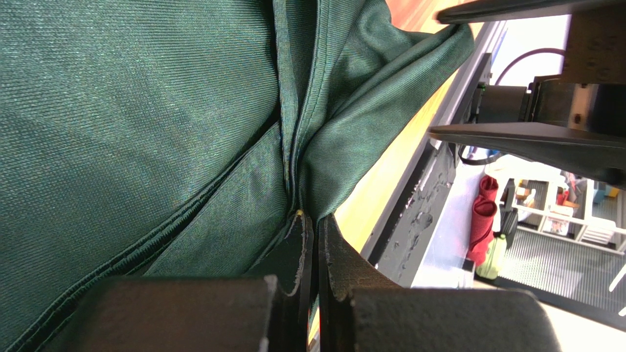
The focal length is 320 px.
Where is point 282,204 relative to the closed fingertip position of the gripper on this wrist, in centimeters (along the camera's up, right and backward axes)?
(0.7, -1.5, 0.3)

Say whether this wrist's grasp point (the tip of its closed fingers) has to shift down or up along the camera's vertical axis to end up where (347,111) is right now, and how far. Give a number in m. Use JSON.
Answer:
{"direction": "up", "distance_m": 0.050}

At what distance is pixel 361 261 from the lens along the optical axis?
8.7cm

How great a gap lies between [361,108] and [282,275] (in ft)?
0.319

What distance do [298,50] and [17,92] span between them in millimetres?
94

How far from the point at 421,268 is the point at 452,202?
0.139 metres

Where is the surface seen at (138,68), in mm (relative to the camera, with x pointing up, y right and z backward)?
(30, -48, -85)

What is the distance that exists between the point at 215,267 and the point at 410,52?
0.137m

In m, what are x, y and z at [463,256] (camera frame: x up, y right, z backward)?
(-0.176, 0.329, -0.713)

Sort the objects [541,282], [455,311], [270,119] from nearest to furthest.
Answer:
[455,311], [270,119], [541,282]

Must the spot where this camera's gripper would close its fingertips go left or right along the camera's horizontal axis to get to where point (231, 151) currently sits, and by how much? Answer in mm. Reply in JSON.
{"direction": "left", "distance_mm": 31}

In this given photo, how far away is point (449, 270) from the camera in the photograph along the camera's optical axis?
0.578m

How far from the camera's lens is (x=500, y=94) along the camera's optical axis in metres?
0.414

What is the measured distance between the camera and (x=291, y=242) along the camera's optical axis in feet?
0.333

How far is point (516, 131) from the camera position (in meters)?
0.162

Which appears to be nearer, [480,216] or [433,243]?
[433,243]

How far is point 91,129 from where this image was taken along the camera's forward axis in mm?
79

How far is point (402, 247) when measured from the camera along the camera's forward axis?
32.0 centimetres

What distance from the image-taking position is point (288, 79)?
0.131 m

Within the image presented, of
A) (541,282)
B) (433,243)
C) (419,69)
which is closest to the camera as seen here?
(419,69)

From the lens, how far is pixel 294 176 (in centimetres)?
14.5

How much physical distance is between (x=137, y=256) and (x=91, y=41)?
0.060 metres

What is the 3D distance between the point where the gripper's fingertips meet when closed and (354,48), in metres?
0.088

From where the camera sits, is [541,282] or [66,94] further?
[541,282]

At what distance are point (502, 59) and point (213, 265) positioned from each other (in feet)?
2.229

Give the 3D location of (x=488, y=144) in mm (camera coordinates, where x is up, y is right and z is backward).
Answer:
(18, 89, -163)

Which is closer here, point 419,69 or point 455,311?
point 455,311
